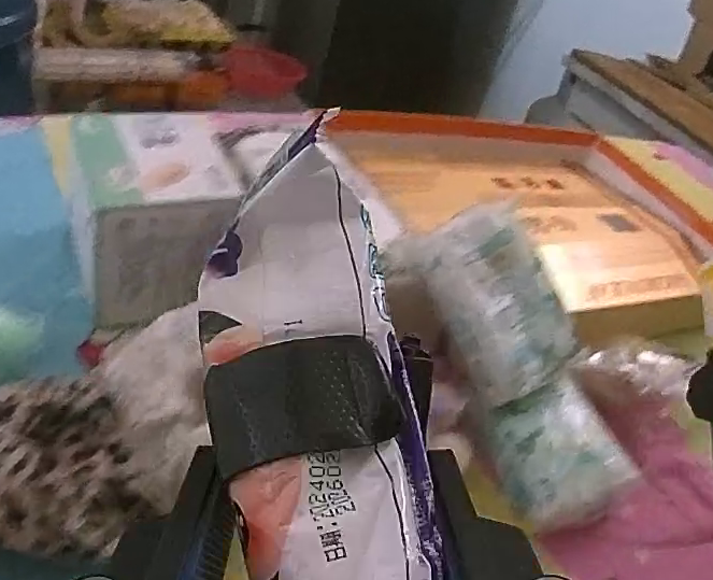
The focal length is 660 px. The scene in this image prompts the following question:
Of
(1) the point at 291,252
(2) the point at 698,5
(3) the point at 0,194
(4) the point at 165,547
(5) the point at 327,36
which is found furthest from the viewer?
(5) the point at 327,36

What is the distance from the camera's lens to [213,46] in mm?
1459

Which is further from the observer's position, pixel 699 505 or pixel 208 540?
pixel 699 505

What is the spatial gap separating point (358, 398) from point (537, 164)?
0.509 metres

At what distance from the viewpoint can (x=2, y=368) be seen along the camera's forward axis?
23.7 cm

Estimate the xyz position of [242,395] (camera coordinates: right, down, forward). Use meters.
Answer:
(-0.018, 0.017, 0.104)

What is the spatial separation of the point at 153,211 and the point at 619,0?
6.789ft

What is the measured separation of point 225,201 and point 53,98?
0.877 meters

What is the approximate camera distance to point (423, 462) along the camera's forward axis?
10.0 cm

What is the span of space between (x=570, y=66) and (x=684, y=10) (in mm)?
646

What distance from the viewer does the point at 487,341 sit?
0.861 ft

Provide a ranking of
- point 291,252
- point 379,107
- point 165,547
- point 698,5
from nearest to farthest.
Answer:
1. point 165,547
2. point 291,252
3. point 698,5
4. point 379,107

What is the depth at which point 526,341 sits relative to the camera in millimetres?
266

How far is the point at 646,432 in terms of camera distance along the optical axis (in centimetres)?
31.8

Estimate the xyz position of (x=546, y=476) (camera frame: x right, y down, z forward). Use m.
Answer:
(0.076, 0.074, 0.251)

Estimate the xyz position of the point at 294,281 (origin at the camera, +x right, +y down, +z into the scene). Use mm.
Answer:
(-11, -1, 114)

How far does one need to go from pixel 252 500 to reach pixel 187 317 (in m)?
0.167

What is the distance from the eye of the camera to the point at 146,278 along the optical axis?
0.281m

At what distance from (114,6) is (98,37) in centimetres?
11.3

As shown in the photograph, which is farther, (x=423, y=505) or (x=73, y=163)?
(x=73, y=163)

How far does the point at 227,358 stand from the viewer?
4.35 inches

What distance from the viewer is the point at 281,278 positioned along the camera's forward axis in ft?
0.378
